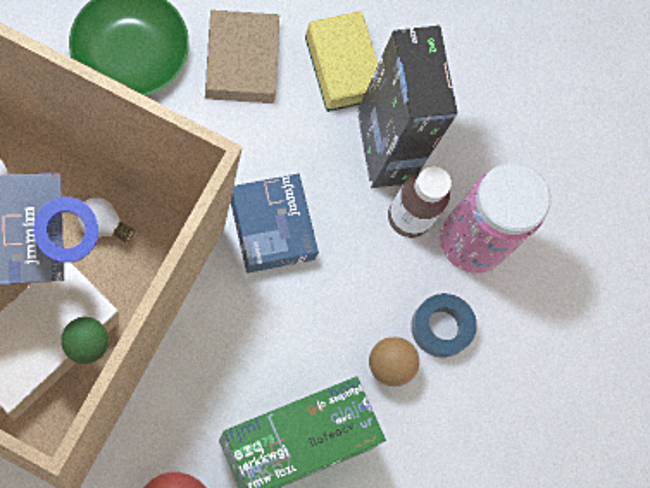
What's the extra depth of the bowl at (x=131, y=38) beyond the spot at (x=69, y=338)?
~18.3 cm.

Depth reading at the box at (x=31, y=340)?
~104.0 cm.

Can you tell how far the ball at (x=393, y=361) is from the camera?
~109.1 cm.

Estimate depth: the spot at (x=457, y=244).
~112.8 cm.

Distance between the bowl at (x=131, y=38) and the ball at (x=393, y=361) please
~42.3 cm.

